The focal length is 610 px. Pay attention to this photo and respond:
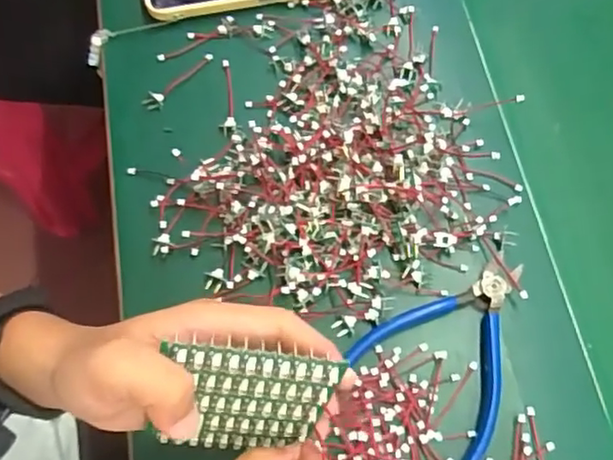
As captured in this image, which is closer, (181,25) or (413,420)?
(413,420)

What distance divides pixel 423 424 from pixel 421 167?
0.571 feet

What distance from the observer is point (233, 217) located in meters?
0.423

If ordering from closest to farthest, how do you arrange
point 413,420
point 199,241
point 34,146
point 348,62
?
1. point 413,420
2. point 199,241
3. point 348,62
4. point 34,146

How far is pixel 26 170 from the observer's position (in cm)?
104.4

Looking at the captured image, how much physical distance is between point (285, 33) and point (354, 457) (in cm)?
32.3

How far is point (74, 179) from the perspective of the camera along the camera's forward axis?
104.0 cm

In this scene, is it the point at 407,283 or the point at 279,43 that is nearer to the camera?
the point at 407,283

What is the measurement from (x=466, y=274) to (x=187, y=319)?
21.5 centimetres

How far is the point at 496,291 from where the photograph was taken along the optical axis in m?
0.400

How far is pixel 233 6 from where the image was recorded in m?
0.491

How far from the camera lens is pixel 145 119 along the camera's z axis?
0.463 metres

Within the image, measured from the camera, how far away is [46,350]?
28.9cm

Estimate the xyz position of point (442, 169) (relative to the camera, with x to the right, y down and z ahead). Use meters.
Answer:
(0.097, -0.043, 0.437)

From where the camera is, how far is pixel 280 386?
278mm

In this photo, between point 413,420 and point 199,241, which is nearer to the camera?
point 413,420

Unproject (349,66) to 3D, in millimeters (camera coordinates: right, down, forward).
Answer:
(33, -125, 468)

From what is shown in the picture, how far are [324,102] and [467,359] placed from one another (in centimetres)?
21.0

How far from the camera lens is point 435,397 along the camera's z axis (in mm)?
384

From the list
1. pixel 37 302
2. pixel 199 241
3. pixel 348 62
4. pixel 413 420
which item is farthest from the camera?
pixel 348 62

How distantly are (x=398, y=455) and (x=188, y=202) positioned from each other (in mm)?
219

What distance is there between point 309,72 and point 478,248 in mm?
185

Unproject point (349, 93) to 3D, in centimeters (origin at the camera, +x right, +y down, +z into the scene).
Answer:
(3.3, -10.3, 46.1)
